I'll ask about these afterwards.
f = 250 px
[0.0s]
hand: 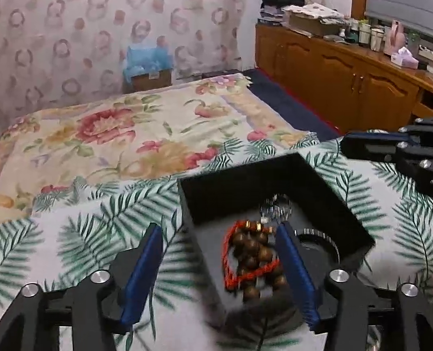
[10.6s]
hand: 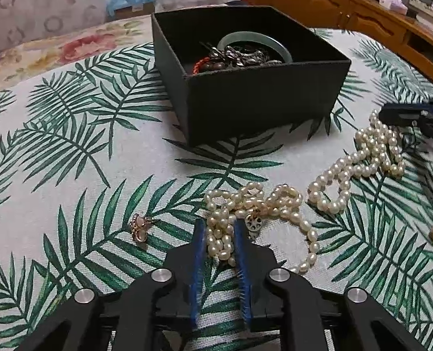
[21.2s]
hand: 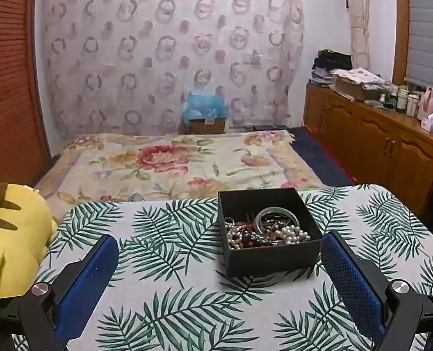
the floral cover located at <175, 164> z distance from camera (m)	1.209
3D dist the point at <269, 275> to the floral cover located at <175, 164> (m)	0.946
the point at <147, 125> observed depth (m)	2.145
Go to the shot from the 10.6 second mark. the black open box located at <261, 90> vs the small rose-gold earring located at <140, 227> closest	small rose-gold earring
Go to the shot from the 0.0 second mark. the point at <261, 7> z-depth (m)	1.849
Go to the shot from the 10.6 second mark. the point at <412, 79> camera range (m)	0.278
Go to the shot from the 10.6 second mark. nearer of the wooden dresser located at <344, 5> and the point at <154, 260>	point at <154, 260>
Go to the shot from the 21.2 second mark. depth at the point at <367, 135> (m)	1.513
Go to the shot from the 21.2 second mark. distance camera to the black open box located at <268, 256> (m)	0.302
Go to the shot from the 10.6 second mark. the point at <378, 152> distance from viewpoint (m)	0.169
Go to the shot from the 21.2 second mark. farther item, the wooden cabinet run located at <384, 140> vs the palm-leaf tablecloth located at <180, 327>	wooden cabinet run
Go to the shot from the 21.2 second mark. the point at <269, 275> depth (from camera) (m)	0.322
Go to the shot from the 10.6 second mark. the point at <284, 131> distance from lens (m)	0.186
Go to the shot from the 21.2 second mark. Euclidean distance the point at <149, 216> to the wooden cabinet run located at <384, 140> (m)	1.544
